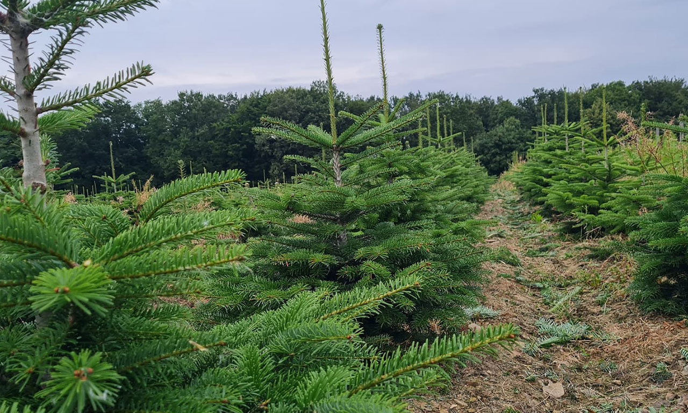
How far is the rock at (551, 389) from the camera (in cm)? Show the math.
Endpoints: (542, 389), (564, 389)
Physical size ≈ 17.6 cm
Size in pixels = 564 - 542 = 22 px
Focal length ≈ 400 px
Depth = focal length · physical size / size in pixels = 400 · 17.6 / 22 = 320.0 cm
